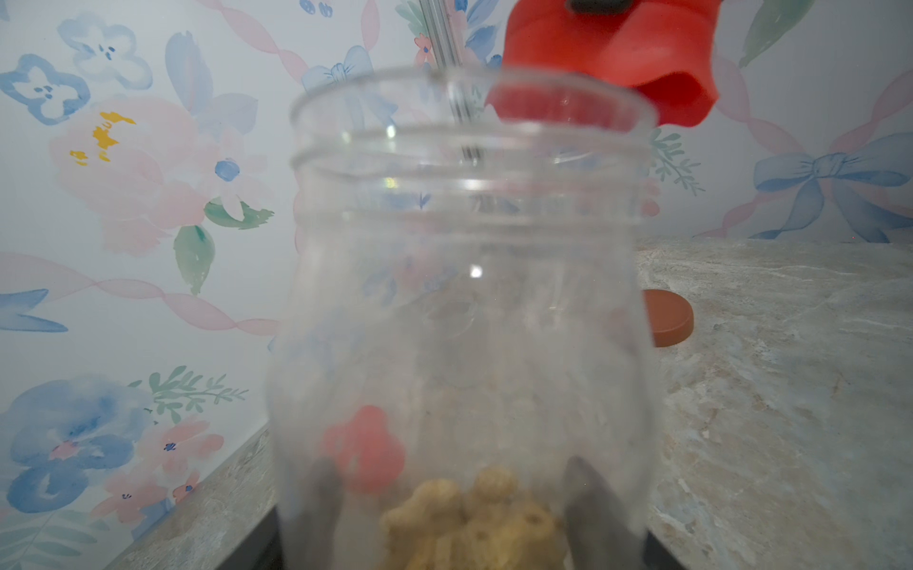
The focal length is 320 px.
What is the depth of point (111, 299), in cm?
39.7
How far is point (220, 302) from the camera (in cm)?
47.6
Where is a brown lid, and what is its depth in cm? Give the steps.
Position in the image: (670, 313)
Endpoints: (665, 290), (677, 343)
Size in the image = sqrt((677 - 665)**2 + (343 - 290)**2) = 54 px
Real size ~ 6.9 cm
Distance from the camera = focal length * real size / size in the image = 320 * 6.9 / 54 = 40.9 cm
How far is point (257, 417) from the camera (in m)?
0.529
